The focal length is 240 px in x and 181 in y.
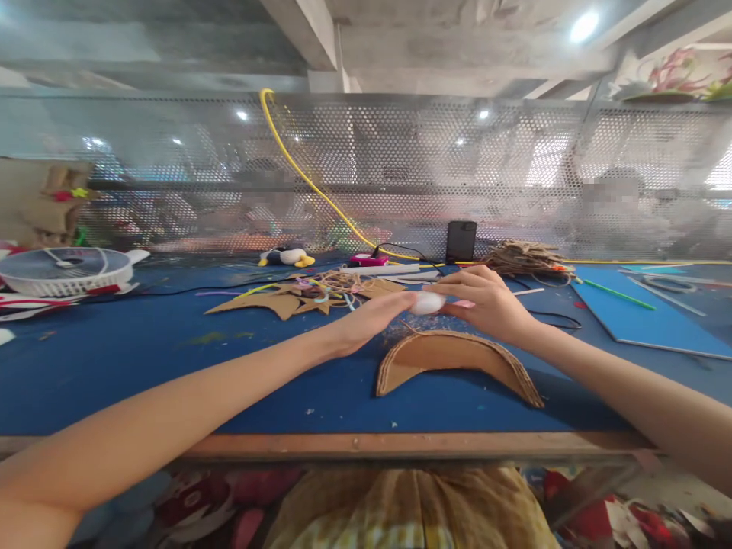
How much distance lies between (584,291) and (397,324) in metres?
0.44

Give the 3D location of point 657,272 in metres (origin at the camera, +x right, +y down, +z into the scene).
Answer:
(0.801, -0.005, 0.547)

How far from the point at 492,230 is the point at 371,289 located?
1.383 feet

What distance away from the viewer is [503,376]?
26.2 centimetres

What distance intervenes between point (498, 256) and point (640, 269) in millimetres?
434

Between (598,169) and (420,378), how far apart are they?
0.74 meters

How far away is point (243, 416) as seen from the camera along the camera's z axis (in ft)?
0.84

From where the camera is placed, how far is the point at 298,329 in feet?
1.34

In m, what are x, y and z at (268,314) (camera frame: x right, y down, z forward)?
(-0.167, 0.095, 0.455)

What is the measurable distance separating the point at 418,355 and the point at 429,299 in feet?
0.35

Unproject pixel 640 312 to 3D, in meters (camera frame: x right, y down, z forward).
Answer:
(0.501, 0.094, 0.369)

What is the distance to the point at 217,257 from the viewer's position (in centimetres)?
79.1

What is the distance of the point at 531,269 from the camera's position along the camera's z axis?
524 mm

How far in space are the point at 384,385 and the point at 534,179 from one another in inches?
27.31

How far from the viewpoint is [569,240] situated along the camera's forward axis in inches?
28.10

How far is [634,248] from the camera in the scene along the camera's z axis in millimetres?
726

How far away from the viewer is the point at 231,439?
240 mm

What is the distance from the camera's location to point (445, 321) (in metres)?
0.39
